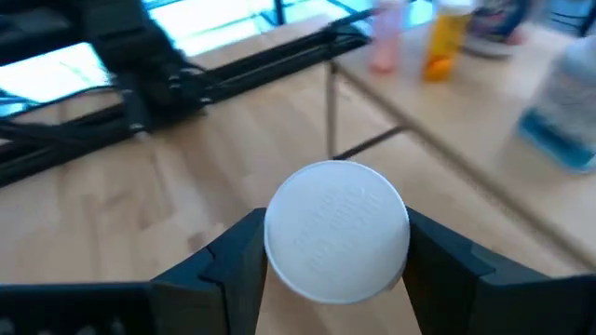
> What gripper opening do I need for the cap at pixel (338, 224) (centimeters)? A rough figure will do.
~4 centimeters
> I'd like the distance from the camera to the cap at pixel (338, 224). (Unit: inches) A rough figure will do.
~4 inches
